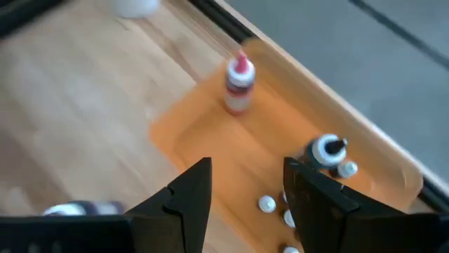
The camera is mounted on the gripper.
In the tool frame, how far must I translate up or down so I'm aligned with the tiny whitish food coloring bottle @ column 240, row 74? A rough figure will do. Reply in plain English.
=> Shift 1in up.
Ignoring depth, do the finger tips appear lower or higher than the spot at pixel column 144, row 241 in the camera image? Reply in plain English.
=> The finger tips are higher in the camera image.
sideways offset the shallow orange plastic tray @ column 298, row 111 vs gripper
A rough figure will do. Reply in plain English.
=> About 4in right.
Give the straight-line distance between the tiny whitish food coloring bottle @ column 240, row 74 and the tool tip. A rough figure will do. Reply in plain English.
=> Approximately 6in.
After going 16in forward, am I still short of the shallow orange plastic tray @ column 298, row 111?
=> No.
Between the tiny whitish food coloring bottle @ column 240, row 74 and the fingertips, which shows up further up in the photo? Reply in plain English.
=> In the photo, the tiny whitish food coloring bottle @ column 240, row 74 appears further up.
